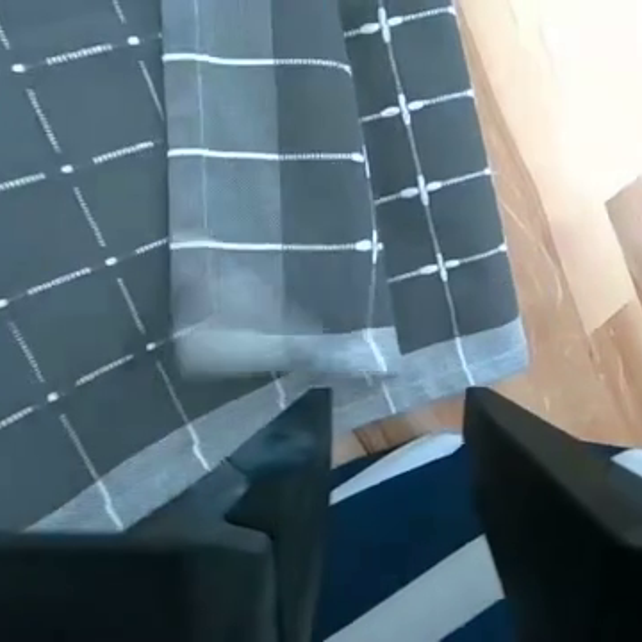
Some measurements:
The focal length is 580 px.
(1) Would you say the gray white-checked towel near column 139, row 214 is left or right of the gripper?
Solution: left
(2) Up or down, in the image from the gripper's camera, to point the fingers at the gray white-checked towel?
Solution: up
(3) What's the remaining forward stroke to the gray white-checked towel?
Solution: 95 mm
